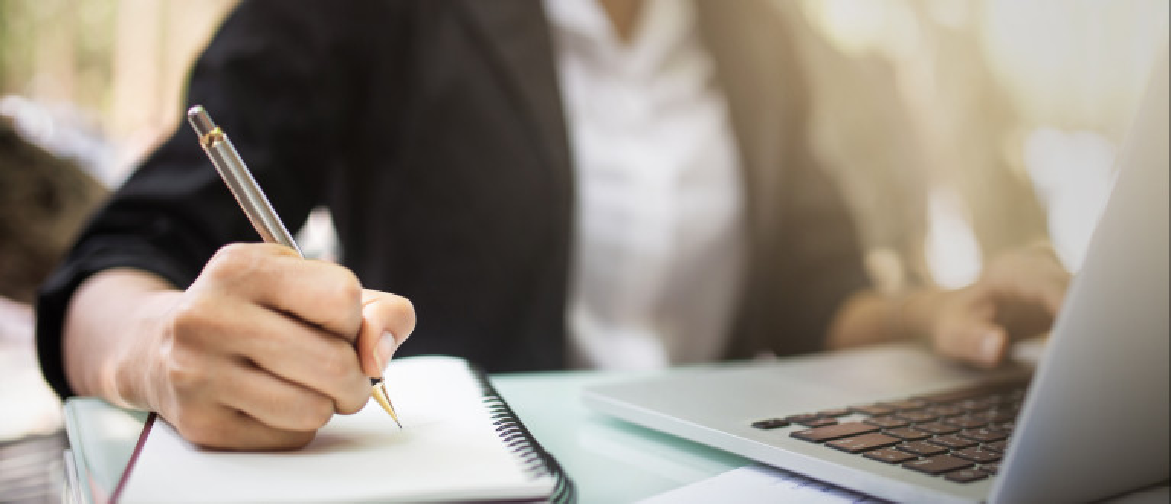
Prompt: I'd like the distance from the camera to the silver pen near (258,206). I need it in cm. A rough figure will do.
Response: About 34 cm from the camera.

Prompt: Give an estimate of the distance between the silver pen near (258,206) and pixel (283,275). I need it in cm. A rough figure will do.
Response: About 5 cm, straight-line.

Prompt: Compute the depth of pixel (303,275) in camera coordinates. I need it in cm. A rough figure will do.
Response: Estimated at 31 cm.

